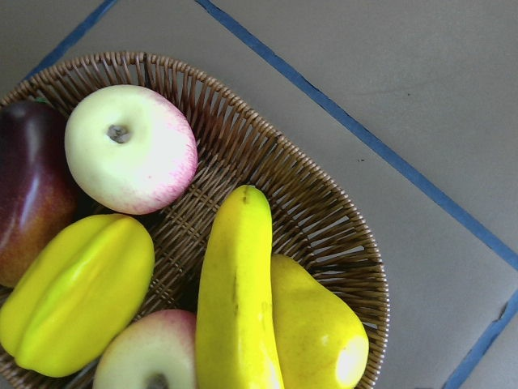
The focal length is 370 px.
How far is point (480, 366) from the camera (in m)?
0.28
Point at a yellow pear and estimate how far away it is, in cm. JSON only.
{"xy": [320, 336], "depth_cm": 20.2}
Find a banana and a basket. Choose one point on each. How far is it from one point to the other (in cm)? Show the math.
Banana: pixel (236, 350), depth ≈ 18.2 cm
Basket: pixel (320, 228), depth ≈ 26.7 cm
Gap across the image ≈ 7.5 cm
Depth gap = 26.7 - 18.2 = 8.5 cm
Straight-line distance = sqrt(gap across the image^2 + depth gap^2) = sqrt(7.5^2 + 8.5^2) = 11.3 cm
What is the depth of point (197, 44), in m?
0.31
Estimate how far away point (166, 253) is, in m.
0.27
